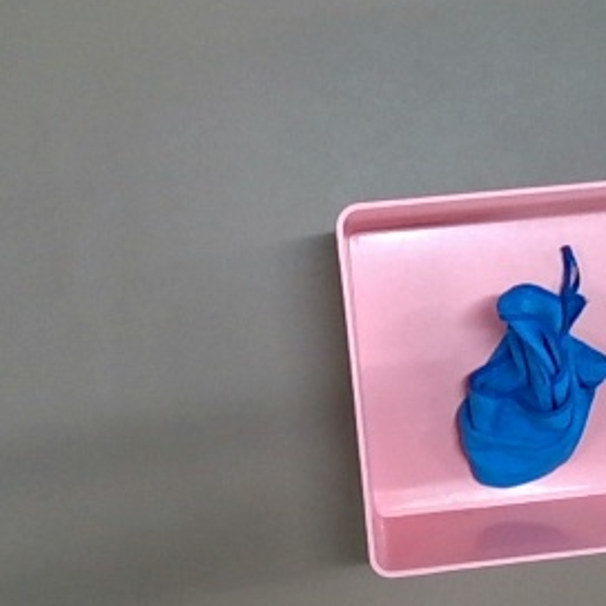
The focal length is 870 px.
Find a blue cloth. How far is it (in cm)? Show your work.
Location: (524, 413)
Edges: (498, 486), (578, 271)
Size in pixels = √((578 - 498)² + (486 - 271)²) = 229 px
Real size ≈ 16.9 cm
Depth = focal length · real size / size in pixels = 870 · 16.9 / 229 = 64.2 cm
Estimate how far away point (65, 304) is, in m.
0.623
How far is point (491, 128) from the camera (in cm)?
61.3
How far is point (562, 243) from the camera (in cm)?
62.8
